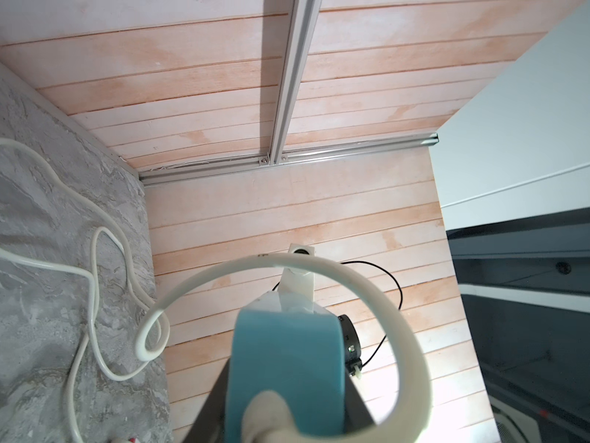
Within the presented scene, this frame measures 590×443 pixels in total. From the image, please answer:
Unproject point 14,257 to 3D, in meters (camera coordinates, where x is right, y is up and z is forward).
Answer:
(-0.306, -0.036, 0.257)

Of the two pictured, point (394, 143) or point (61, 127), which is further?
point (394, 143)

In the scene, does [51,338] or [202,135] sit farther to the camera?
[202,135]

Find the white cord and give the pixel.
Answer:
(379, 299)

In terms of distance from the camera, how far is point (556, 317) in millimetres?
2142

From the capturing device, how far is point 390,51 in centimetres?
47.5

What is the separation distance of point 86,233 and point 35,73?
215 millimetres

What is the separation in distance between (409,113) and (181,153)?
0.626 meters

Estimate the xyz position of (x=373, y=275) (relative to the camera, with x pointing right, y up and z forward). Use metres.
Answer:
(0.246, -0.162, 0.788)

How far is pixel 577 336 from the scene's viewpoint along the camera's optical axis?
2.036 meters

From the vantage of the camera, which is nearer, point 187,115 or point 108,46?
point 108,46

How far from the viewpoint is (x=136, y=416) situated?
0.432 meters

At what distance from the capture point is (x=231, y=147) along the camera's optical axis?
2.178 feet

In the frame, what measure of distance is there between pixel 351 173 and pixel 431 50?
36.6 cm

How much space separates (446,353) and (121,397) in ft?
2.874

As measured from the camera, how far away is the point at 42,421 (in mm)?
256

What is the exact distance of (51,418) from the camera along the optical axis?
0.878ft

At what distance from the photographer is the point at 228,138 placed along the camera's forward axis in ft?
2.048
